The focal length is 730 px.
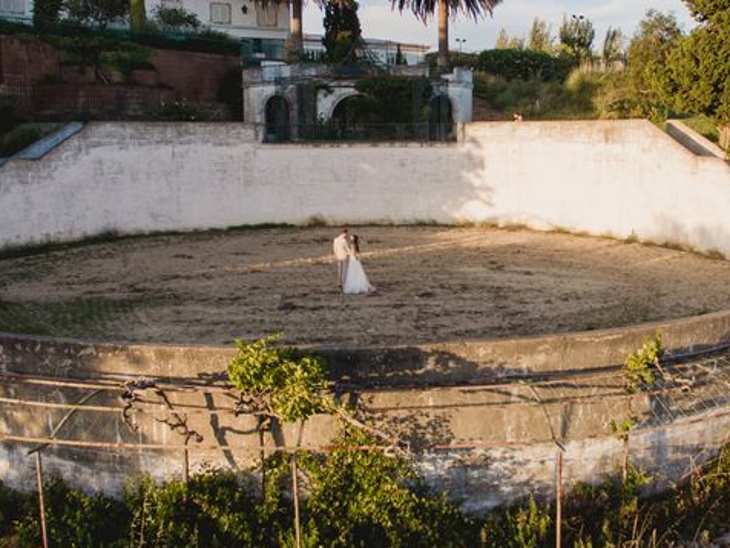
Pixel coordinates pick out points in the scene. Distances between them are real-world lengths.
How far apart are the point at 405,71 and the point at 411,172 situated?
20.2ft

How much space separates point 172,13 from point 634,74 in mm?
20045

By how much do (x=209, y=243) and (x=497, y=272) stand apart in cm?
790

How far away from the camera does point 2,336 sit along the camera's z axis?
8.29m

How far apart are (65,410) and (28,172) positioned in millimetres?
11351

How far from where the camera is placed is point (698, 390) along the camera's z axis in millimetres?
8836

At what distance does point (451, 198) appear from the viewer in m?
21.8

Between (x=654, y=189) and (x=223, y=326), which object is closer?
(x=223, y=326)

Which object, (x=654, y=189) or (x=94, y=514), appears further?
(x=654, y=189)

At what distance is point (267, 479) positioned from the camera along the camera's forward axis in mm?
7856

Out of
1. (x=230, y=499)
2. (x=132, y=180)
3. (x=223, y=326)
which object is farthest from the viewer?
(x=132, y=180)

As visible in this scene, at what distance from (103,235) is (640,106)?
1741cm

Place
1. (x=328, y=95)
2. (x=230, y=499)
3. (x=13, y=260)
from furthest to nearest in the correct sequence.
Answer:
(x=328, y=95) → (x=13, y=260) → (x=230, y=499)

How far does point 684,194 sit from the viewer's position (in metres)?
17.5

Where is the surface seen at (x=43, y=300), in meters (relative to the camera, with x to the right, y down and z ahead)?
(-5.91, 0.48, 13.13)

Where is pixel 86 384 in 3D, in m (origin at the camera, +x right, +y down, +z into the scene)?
(-2.85, 1.13, 7.37)

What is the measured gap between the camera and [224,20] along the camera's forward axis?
3745 cm

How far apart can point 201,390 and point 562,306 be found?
292 inches

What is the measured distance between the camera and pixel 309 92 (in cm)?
2429

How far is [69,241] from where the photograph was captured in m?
18.7

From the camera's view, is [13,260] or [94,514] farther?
[13,260]

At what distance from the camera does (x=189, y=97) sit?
79.2ft

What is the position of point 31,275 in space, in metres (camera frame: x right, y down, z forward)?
(-7.10, 0.04, 15.17)
